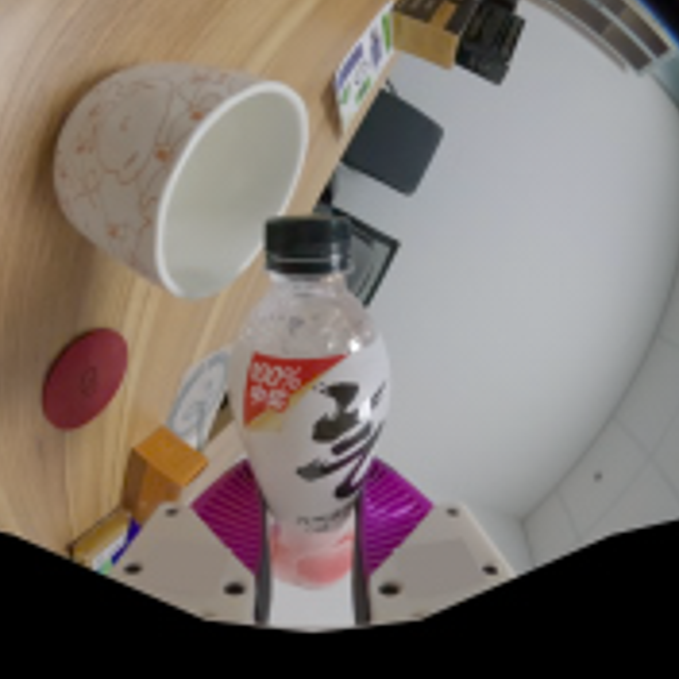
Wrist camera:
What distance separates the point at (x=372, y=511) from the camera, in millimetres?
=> 99 millimetres.
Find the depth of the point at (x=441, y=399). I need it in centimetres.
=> 168.1 centimetres.
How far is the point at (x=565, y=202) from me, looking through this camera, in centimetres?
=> 132.3 centimetres.
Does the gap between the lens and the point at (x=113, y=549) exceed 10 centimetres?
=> Yes.
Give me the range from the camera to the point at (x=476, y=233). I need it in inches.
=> 57.1 inches.
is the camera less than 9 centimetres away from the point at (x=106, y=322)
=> No.
